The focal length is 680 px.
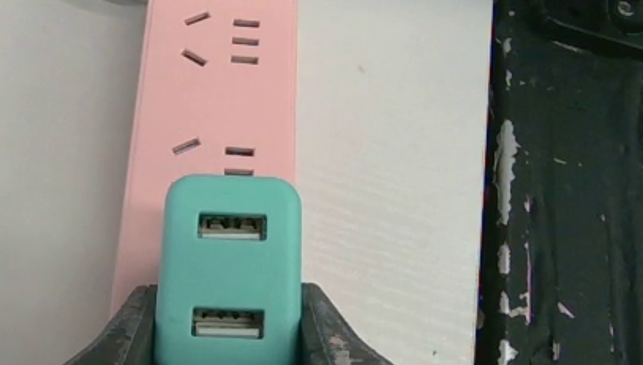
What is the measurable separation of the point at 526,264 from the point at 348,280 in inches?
2.55

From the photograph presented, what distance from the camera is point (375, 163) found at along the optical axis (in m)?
0.25

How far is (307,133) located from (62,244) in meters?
0.10

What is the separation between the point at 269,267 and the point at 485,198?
151mm

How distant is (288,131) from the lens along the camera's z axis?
7.32 inches

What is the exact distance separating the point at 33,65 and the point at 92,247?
0.07 meters

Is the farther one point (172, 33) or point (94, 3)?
point (94, 3)

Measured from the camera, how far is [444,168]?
256 mm

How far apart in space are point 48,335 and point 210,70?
0.290ft

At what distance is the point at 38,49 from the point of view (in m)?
0.24

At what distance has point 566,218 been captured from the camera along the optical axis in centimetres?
25.7

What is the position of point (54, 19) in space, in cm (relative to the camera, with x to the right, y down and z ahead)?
(-9.9, -6.0, 24.5)

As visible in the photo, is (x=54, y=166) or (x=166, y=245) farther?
(x=54, y=166)

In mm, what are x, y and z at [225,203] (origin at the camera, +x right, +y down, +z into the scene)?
(-18, 4, 125)

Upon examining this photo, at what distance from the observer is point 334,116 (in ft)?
0.84

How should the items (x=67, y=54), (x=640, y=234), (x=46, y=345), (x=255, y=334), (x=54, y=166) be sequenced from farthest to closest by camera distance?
(x=640, y=234)
(x=67, y=54)
(x=54, y=166)
(x=46, y=345)
(x=255, y=334)

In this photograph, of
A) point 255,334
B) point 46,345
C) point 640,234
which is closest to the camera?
point 255,334

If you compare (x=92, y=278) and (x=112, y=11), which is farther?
(x=112, y=11)

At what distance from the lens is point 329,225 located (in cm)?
23.0

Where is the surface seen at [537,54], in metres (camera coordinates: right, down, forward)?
(0.089, -0.053, 0.301)

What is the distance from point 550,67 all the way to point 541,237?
0.09 m

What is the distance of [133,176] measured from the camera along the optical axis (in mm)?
174

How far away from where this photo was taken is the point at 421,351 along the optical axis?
214 mm
